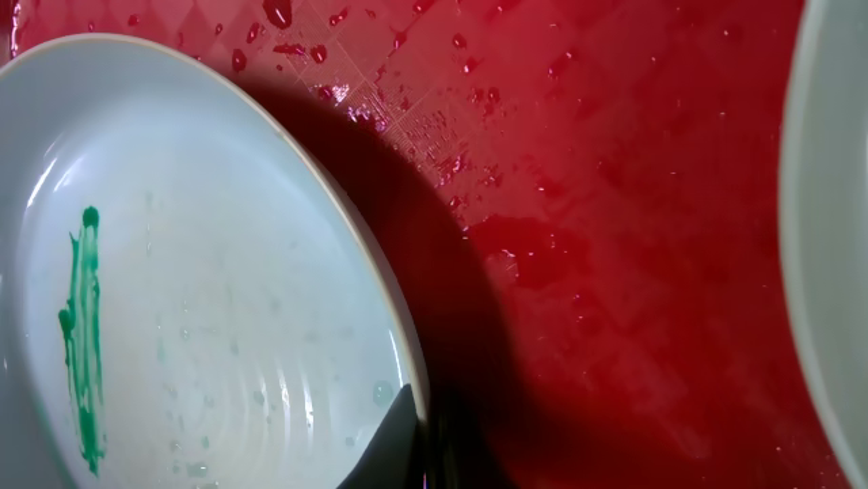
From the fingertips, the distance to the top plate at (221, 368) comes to 6.1 cm.
